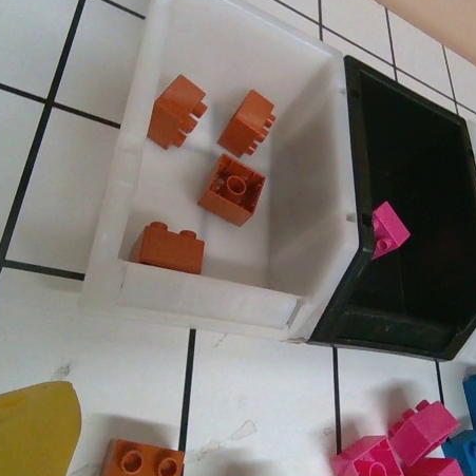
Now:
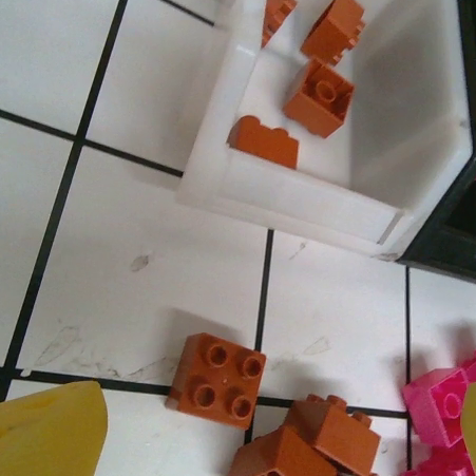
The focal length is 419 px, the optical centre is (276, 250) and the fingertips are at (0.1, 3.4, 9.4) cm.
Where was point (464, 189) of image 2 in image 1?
[358, 276]
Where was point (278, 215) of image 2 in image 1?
[183, 316]
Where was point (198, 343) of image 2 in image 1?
[114, 451]
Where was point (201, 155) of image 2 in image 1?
[95, 274]
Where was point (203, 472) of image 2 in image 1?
out of view
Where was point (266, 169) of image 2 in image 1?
[163, 276]
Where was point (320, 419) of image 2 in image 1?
out of view
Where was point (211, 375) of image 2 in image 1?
out of view
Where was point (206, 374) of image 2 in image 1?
out of view
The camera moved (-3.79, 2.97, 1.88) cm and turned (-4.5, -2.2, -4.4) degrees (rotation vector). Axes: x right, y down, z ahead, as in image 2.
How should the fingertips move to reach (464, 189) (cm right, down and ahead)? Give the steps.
In image 1: (358, 276)
Lens distortion: small
With the camera's turn undone = (358, 276) rotated by (4.5, 2.2, 4.4) degrees = (374, 250)
Shift in x = 374 - 464 = -90 px
Pixels from centre = 374 - 276 = 98 px
Depth = (focal length * move right - pixels from centre * move ahead) / shift = (419 * (-3.79) - 98 * 1.88) / (-90) = (-1588.01 - 184.24) / (-90) = -1772.25 / (-90) = 19.7 cm
Right of the camera = (x - centre x) * depth / focal length = (464 - 276) * 19.7 / 419 = 8.8 cm
Down from the camera = (y - centre y) * depth / focal length = (189 - 250) * 19.7 / 419 = -2.9 cm
From the fingertips = (right, down, depth) - fingertips = (8.8, -2.9, 19.7) - (0.1, 3.4, 9.4) = (8.7, -6.3, 10.3) cm
Is that point where the fingertips would close? no
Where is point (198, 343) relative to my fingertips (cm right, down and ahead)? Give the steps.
In image 1: (114, 451)
Lens distortion: small
With the camera's turn undone = (114, 451) rotated by (4.5, 2.2, 4.4) degrees = (124, 398)
Shift in x = 124 - 198 = -74 px
Pixels from centre = 124 - 276 = -152 px
Depth = (focal length * move right - pixels from centre * move ahead) / shift = (419 * (-3.79) - (-152) * 1.88) / (-74) = (-1588.01 - (-285.76)) / (-74) = -1302.25 / (-74) = 17.6 cm
Right of the camera = (x - centre x) * depth / focal length = (198 - 276) * 17.6 / 419 = -3.3 cm
Down from the camera = (y - centre y) * depth / focal length = (343 - 250) * 17.6 / 419 = 3.9 cm
From the fingertips = (right, down, depth) - fingertips = (-3.3, 3.9, 17.6) - (0.1, 3.4, 9.4) = (-3.4, 0.5, 8.2) cm
Is that point where the fingertips would close? no
